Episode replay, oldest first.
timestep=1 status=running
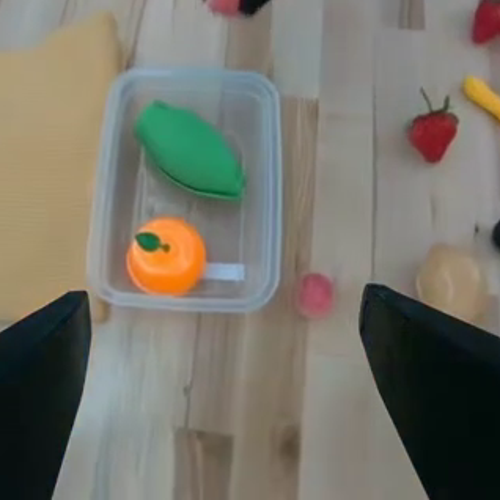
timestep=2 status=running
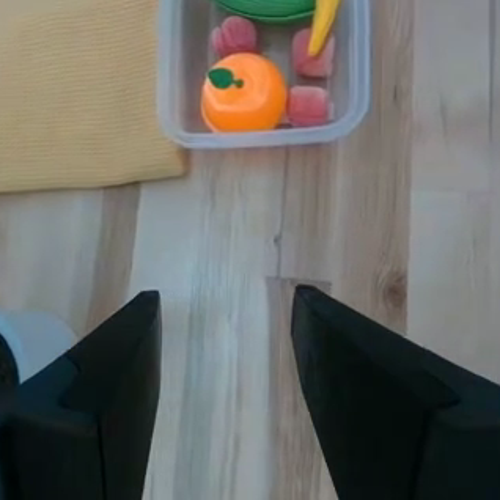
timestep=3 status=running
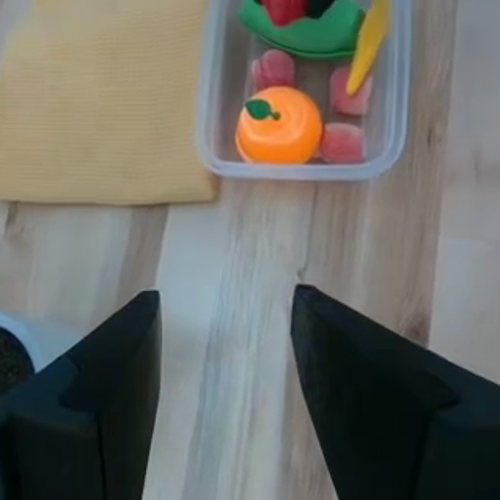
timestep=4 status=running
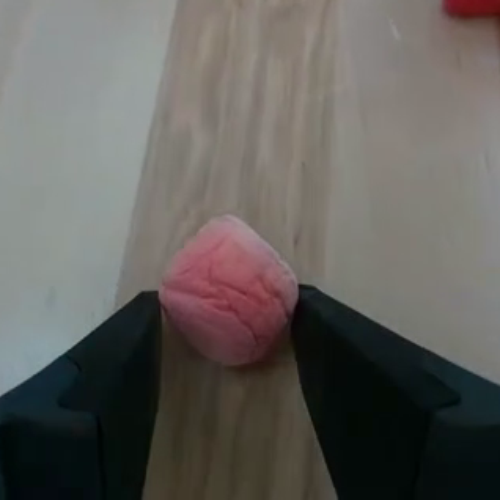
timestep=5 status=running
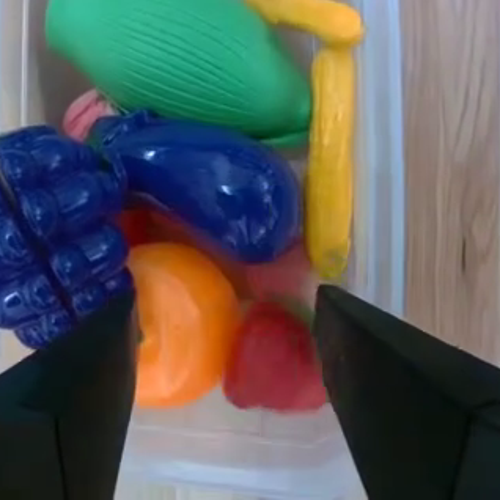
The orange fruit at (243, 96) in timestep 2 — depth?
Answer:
It's about 300 millimeters away.
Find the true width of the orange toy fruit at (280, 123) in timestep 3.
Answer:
I'd say 50 millimeters.
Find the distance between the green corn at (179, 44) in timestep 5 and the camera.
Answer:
I'd say 147 millimeters.
